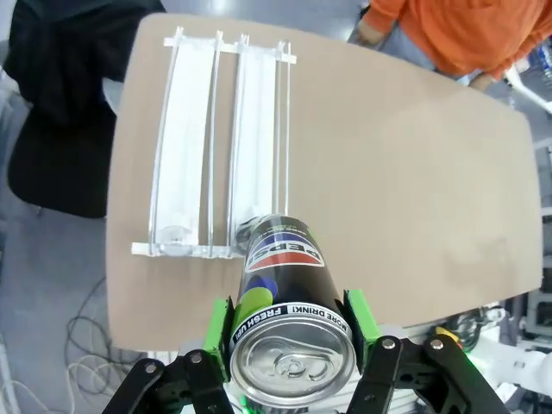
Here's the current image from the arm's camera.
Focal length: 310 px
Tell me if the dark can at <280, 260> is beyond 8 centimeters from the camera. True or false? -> true
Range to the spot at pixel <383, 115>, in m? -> about 0.600 meters
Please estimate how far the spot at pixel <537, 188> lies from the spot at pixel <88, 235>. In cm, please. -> about 175.5 centimeters
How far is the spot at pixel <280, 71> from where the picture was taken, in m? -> about 0.540 meters
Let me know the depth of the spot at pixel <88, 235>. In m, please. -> about 1.205 meters
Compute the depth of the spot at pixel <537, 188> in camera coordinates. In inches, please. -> about 30.7 inches
